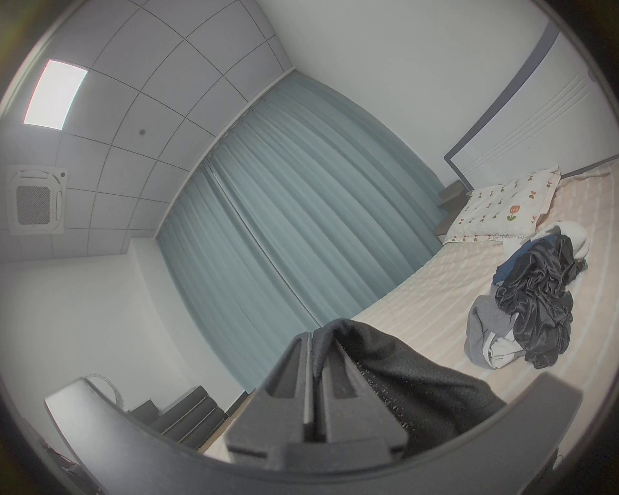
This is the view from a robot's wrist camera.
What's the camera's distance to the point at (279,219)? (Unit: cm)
Looks like 161.4 cm.

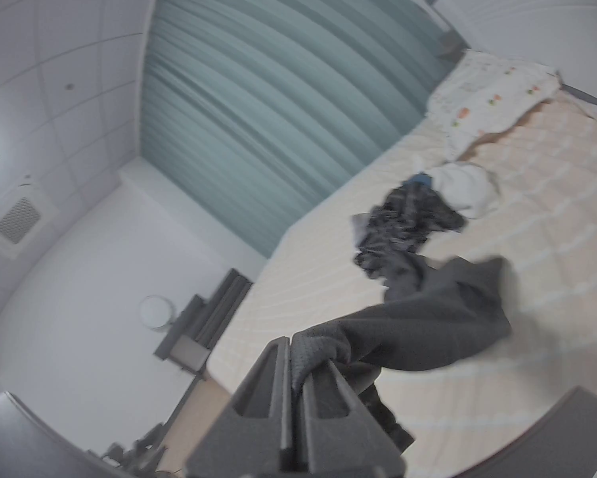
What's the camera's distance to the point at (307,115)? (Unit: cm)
Looks like 152.1 cm.

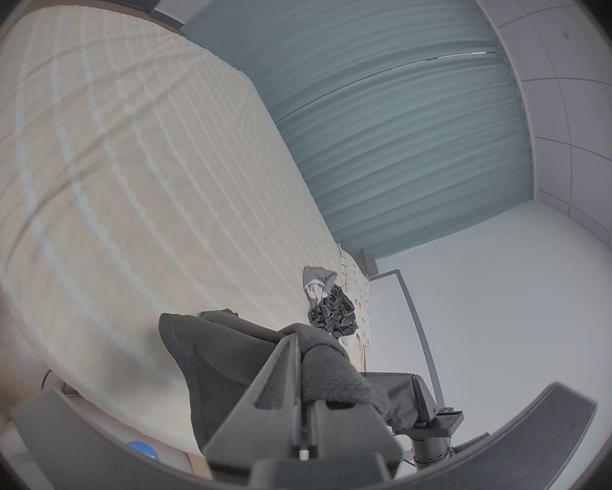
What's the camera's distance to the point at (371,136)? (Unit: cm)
Looks like 137.9 cm.

